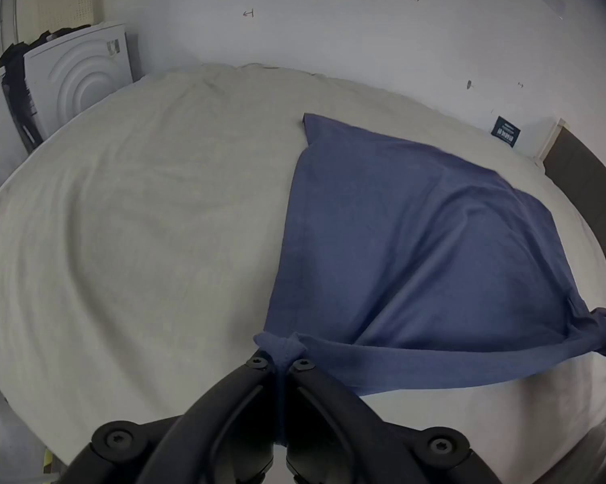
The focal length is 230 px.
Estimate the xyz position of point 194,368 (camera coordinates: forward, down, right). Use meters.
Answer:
(0.138, 0.093, -0.078)

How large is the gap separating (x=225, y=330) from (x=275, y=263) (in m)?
0.074

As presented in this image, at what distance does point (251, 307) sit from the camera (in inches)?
6.91

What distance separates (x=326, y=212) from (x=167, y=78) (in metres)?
0.834

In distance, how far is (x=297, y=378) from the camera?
76 mm

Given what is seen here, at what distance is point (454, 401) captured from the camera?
0.475 ft

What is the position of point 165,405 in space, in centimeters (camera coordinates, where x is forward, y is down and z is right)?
(11.6, 11.8, -9.6)

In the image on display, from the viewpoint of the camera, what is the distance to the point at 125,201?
0.221 metres

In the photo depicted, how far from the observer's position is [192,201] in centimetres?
23.5

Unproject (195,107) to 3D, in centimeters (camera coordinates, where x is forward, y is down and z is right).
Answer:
(40.5, -29.5, -22.6)

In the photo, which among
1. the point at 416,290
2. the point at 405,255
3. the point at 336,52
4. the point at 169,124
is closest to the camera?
the point at 416,290

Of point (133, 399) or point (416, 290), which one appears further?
point (416, 290)

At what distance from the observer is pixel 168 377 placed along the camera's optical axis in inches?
5.08

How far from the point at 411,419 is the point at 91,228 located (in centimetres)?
37.8

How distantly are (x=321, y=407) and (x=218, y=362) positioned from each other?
0.114 metres

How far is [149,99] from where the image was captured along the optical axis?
1.474ft

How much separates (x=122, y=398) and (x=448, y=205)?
40.0 centimetres

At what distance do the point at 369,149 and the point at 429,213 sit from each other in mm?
134

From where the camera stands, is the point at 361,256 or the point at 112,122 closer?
the point at 361,256

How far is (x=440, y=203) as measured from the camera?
26.4 centimetres

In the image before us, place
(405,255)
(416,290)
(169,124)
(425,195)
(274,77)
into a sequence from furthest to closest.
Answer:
(274,77) → (169,124) → (425,195) → (405,255) → (416,290)

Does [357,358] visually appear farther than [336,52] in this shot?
No

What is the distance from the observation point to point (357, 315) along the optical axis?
0.171m
